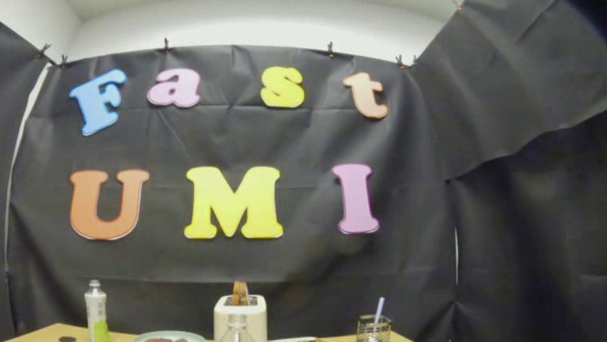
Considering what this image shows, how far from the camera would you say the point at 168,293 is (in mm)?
791

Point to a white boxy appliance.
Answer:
[241,315]

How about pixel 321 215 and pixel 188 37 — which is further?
pixel 188 37

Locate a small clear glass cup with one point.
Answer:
(373, 335)

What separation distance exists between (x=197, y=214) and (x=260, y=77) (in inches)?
28.49

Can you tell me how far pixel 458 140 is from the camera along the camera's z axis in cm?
115.1

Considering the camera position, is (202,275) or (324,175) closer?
(202,275)

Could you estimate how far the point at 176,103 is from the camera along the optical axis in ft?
3.592

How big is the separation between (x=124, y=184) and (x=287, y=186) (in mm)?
585

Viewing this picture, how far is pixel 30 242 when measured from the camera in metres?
0.662

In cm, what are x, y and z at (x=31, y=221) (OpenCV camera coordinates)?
(-93.1, 14.5, 68.6)

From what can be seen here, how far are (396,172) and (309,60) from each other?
2.292ft

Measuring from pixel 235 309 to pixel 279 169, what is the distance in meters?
0.632

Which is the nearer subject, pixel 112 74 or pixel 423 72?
pixel 112 74

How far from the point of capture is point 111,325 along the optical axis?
67.6 centimetres

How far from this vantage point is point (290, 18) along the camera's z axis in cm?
147.0

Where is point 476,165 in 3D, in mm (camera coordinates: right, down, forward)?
(708, -69, 1045)

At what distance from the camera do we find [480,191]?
40.52 inches

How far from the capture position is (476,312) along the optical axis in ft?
2.887
